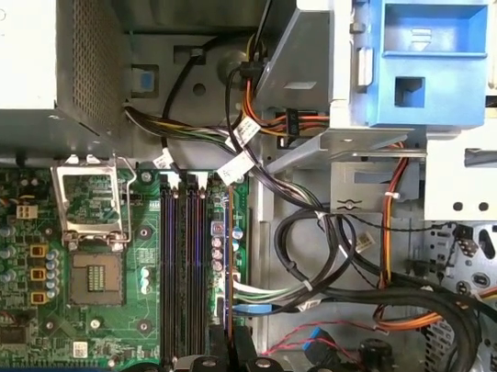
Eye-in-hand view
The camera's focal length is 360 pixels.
The square metal processor socket less wide than 20 mm? (Y/N) Answer: N
Calculate the distance from the square metal processor socket at pixel (x=96, y=271) to the motherboard at pixel (x=59, y=308). Answer: around 43 mm
depth from camera for the motherboard Answer: around 288 mm
